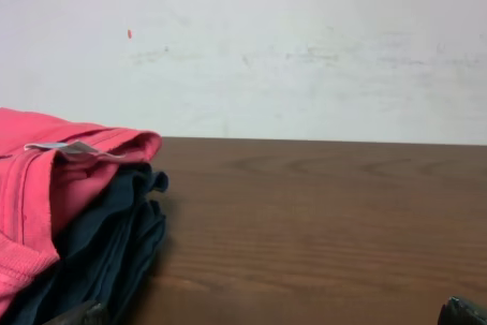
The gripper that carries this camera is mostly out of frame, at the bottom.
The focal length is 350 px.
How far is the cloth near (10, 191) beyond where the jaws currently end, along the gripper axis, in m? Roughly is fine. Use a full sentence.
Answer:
Measured along the approach axis, the fingertips are short of the cloth near (10, 191) by 0.11 m.
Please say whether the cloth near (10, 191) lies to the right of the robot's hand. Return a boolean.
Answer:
false
